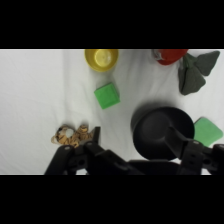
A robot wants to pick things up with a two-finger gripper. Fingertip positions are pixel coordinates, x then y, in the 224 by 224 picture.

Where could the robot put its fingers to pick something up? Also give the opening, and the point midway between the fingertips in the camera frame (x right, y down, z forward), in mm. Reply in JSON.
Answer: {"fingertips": [[95, 100], [119, 89]], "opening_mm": 79, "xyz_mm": [-13, -50, 357]}

